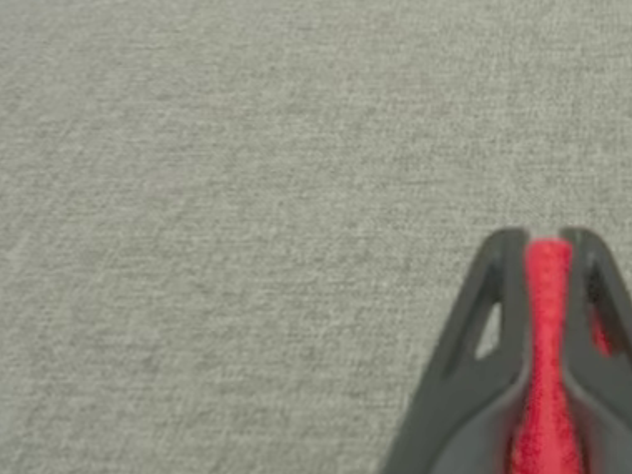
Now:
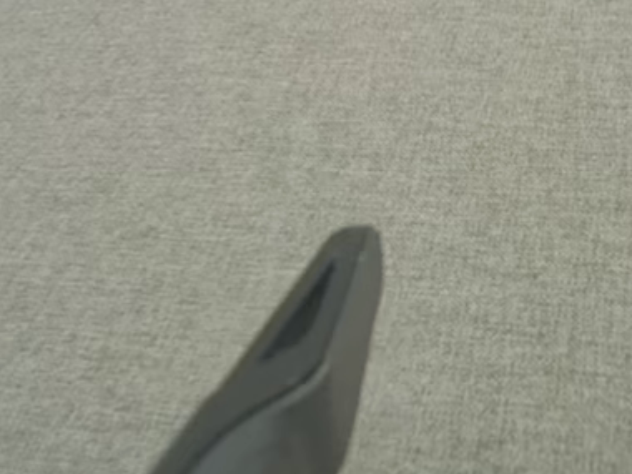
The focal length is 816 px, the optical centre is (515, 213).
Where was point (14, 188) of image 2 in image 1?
out of view
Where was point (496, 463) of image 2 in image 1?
out of view
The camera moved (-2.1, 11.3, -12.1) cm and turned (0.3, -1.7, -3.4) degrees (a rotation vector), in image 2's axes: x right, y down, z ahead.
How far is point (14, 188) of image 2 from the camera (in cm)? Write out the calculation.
Same point in image 1: out of view, so can't triangulate
Estimated depth ≈ 20.1 cm
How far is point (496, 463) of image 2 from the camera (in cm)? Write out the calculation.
Same point in image 1: out of view, so can't triangulate
Estimated depth ≈ 14.2 cm
